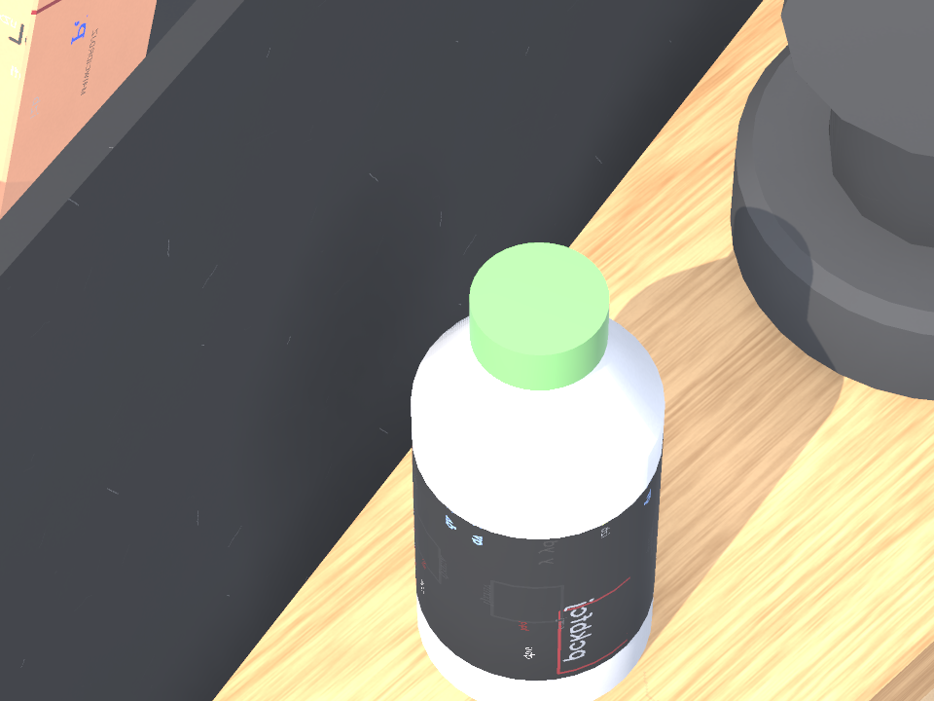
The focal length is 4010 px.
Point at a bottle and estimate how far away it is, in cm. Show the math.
Location: (536, 485)
Endpoints: (413, 471), (661, 471)
Apparent size = 661 - 413 = 248 px
True size ≈ 5.5 cm
Distance from the camera = focal length * true size / apparent size = 4010 * 5.5 / 248 = 88.9 cm
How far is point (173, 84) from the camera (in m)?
0.77
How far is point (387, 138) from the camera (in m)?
0.88
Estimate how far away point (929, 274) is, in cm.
97.2
